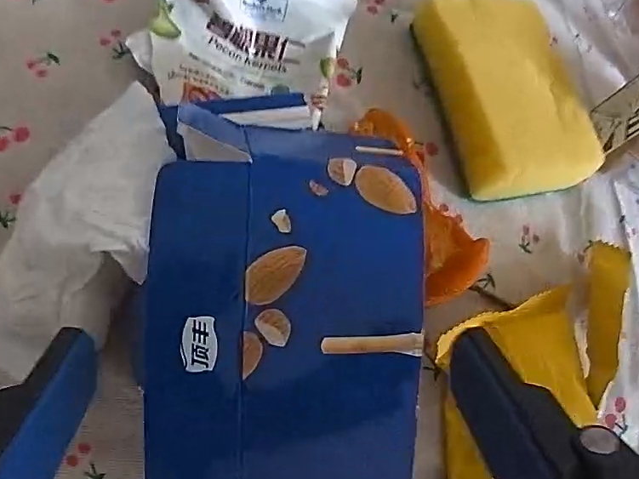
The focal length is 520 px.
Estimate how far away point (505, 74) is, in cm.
18.9
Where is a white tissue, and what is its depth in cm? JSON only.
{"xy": [72, 252], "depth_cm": 13.1}
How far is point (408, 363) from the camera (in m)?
0.103
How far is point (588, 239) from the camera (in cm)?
20.4
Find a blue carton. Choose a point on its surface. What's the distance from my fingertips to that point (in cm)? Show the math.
Where the fingertips would meet: pixel (277, 331), depth: about 13.1 cm
Blue carton: pixel (285, 275), depth: about 10.1 cm
Ahead = object depth - fingertip depth = 10.1 - 13.1 = -3.0 cm
Right of the fingertips: about 0.2 cm
Down from the fingertips: about -1.9 cm
Distance = sqrt(ahead^2 + right^2 + down^2) = sqrt((-3.0)^2 + 0.2^2 + (-1.9)^2) = 3.6 cm
